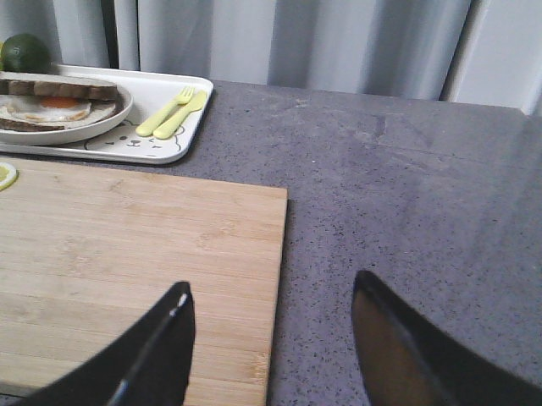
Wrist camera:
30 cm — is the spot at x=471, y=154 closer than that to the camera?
no
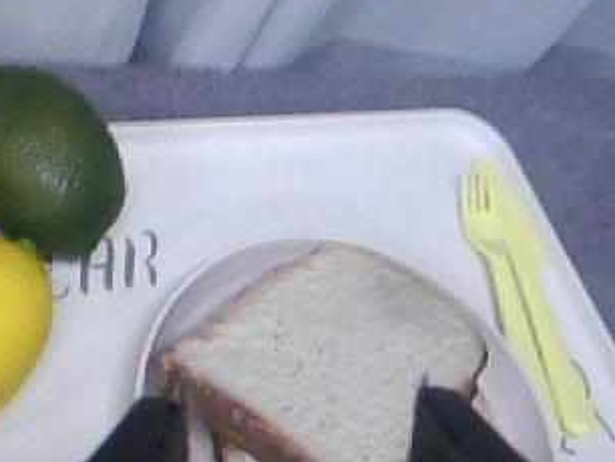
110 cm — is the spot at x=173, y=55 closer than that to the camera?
yes
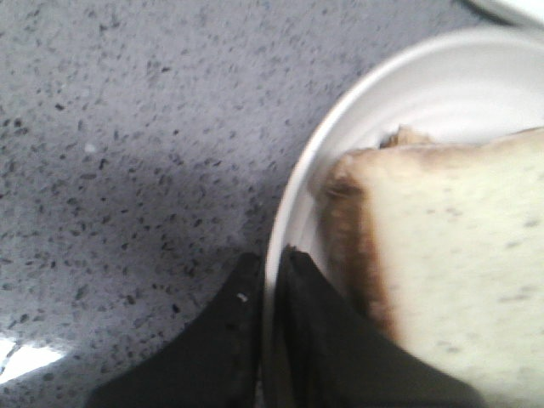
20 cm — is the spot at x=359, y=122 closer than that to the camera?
yes
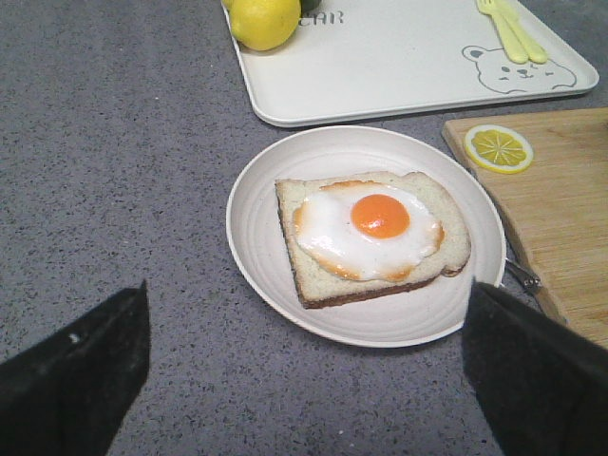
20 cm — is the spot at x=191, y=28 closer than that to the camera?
no
